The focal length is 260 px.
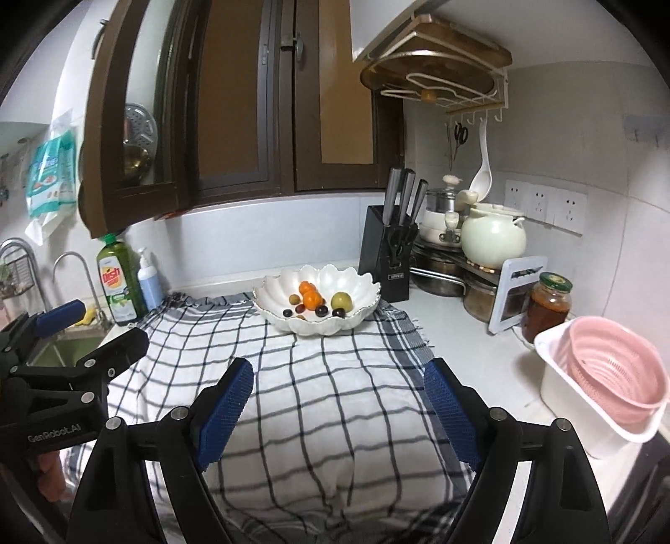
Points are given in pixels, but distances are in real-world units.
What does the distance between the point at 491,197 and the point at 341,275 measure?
0.496 meters

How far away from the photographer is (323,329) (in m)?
0.474

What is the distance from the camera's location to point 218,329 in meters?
0.545

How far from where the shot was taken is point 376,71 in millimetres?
486

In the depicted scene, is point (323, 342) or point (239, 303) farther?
point (239, 303)

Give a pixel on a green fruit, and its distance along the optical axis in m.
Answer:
(340, 300), 0.576 m

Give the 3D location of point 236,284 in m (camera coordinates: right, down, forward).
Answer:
(-0.291, -0.010, 0.695)

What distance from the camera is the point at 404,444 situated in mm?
283

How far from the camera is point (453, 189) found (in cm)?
62.1

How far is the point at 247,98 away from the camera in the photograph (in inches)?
24.75

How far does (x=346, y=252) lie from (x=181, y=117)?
25.48 inches

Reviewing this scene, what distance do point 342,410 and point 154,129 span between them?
76.6cm

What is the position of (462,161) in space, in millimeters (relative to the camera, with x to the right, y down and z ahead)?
(342, -351, 597)

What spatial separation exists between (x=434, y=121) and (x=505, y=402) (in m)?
0.779

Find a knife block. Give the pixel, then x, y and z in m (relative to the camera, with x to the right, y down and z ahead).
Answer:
[387,255], at (0.117, -0.077, 0.607)

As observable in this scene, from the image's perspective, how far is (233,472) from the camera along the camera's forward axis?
239 millimetres

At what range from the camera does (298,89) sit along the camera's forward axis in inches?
23.18

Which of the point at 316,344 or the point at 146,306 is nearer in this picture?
the point at 316,344

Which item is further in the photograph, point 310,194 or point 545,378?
point 310,194

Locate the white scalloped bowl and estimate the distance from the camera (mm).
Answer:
(272, 295), 623 mm
